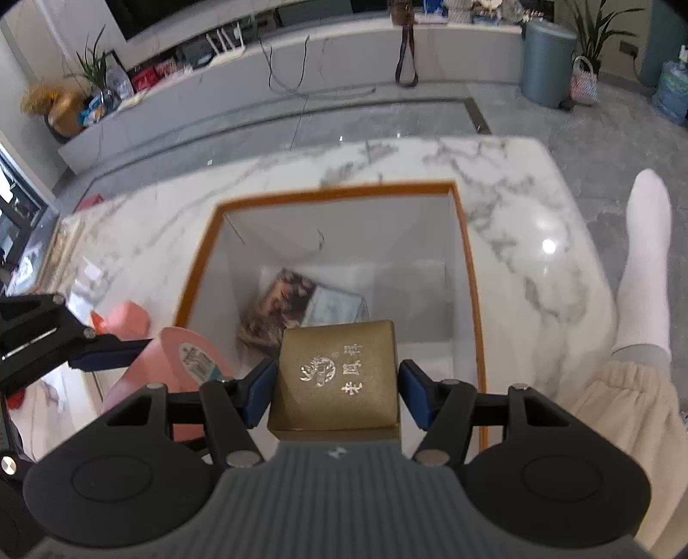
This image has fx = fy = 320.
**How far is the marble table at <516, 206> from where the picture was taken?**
353 mm

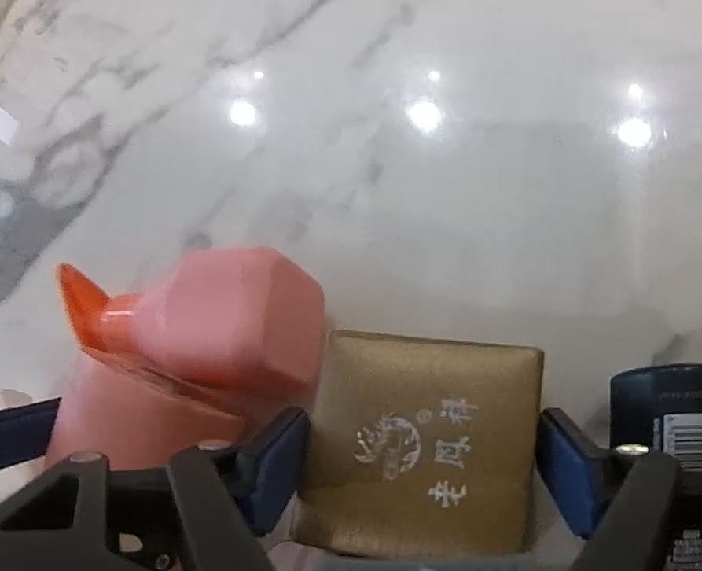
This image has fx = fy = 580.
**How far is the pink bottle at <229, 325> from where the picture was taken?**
173 mm

